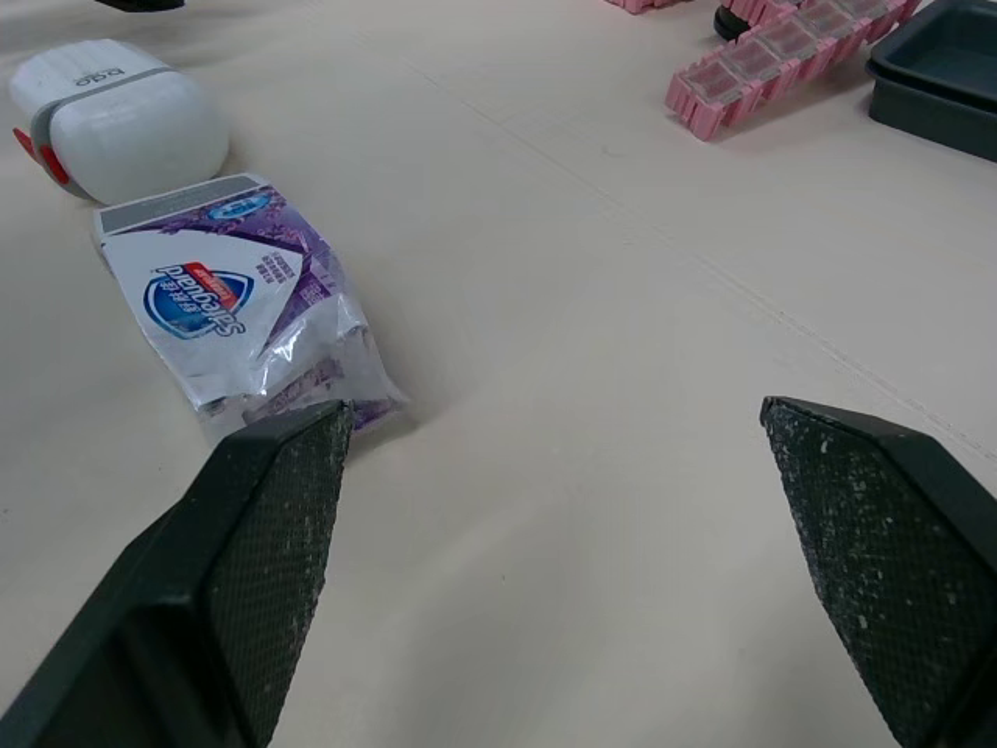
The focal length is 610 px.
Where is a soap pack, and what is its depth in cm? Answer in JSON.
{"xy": [243, 312], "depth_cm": 17.3}
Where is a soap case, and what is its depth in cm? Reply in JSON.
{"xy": [117, 117], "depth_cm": 23.0}
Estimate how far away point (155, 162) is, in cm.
24.5
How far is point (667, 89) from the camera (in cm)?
32.1
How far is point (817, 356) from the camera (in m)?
0.194
